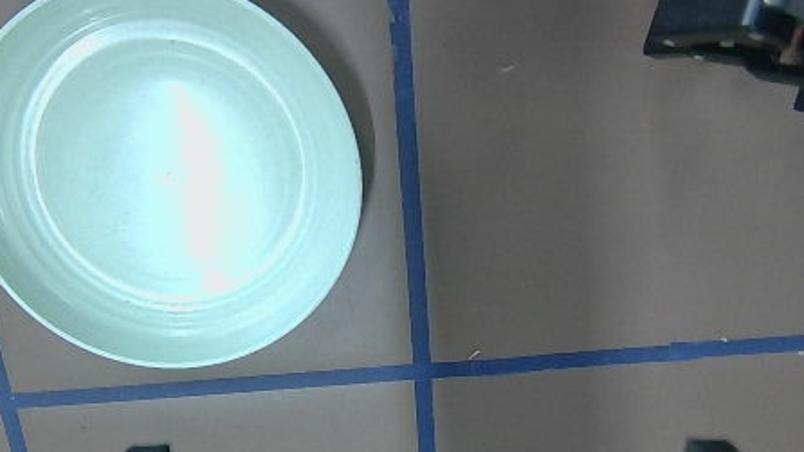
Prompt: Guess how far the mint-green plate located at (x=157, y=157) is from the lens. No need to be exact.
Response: approximately 42 cm

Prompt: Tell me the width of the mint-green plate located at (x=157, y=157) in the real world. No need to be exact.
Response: approximately 20 cm

